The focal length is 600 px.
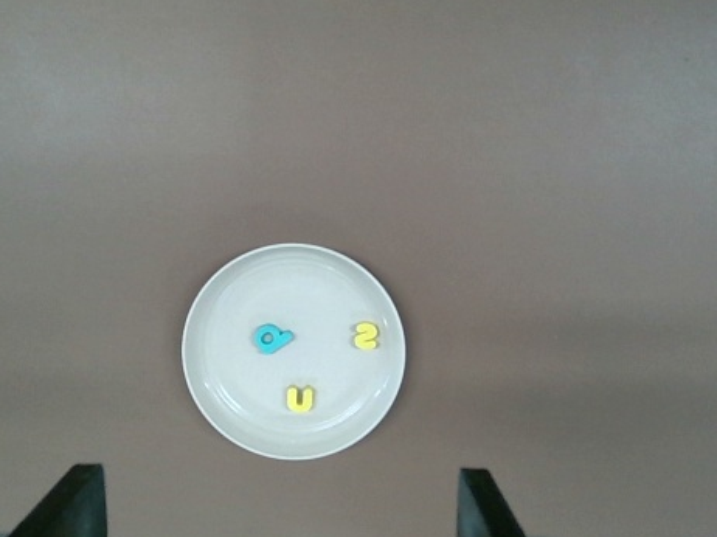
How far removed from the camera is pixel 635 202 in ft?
1.777

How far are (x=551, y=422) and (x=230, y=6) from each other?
473 millimetres

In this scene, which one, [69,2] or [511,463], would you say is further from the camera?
[511,463]

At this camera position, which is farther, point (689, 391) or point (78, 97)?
point (689, 391)

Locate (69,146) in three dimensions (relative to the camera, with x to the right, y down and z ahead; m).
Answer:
(-0.260, -0.109, 0.522)

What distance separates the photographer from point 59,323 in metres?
0.545

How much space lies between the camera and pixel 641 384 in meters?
0.565

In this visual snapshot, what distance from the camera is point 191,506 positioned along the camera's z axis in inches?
22.58

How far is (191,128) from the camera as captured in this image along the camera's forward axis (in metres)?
0.522

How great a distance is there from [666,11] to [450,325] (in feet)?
1.067

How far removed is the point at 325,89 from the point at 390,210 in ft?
0.394

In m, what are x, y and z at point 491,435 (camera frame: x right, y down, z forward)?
(0.123, 0.156, 0.569)

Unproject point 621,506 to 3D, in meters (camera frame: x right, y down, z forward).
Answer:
(0.249, 0.226, 0.582)

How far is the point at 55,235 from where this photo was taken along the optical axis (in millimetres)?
533

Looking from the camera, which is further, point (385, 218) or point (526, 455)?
point (526, 455)

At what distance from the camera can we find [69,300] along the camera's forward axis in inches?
21.33

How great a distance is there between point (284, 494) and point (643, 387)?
35.0 centimetres

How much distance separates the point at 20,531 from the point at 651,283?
54.9 cm

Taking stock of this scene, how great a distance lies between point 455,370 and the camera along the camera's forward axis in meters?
0.559

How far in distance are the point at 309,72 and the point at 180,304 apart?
0.239 meters

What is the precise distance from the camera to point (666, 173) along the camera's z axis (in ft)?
1.767
